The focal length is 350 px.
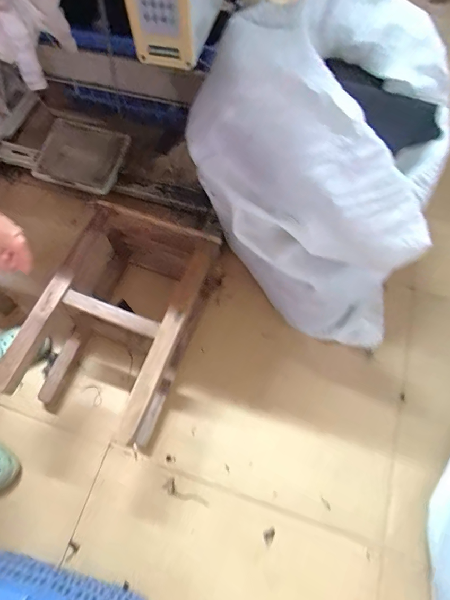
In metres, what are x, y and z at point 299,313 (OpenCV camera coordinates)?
(0.172, 0.031, 0.835)

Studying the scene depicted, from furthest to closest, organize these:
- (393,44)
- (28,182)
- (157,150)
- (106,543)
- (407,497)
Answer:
(157,150) > (28,182) > (407,497) > (106,543) > (393,44)

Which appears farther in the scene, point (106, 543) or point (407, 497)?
point (407, 497)

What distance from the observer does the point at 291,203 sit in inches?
24.10

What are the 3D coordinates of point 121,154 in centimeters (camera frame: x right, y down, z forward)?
(-29.7, -41.5, 98.7)

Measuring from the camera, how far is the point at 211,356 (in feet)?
3.06

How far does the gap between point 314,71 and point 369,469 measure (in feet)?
2.51

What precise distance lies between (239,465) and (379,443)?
1.049ft

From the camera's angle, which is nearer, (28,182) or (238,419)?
(238,419)

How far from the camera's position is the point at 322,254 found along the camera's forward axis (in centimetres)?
66.6

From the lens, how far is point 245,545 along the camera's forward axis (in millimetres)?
697

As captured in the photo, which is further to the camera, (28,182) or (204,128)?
(28,182)

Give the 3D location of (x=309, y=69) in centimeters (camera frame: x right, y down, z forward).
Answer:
(12.7, -35.1, 54.4)

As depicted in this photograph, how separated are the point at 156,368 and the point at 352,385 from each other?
470 mm

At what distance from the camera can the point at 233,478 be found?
74.3 centimetres

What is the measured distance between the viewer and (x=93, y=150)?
98.9 centimetres

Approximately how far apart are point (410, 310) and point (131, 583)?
2.937 feet

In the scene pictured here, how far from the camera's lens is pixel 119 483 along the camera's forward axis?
0.73 meters

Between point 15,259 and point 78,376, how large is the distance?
1.184 ft

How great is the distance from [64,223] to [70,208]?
0.05m

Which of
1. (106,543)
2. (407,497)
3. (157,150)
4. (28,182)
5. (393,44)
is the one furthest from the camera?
(157,150)

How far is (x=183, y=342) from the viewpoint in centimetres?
79.8

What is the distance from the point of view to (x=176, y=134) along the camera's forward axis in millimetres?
1082
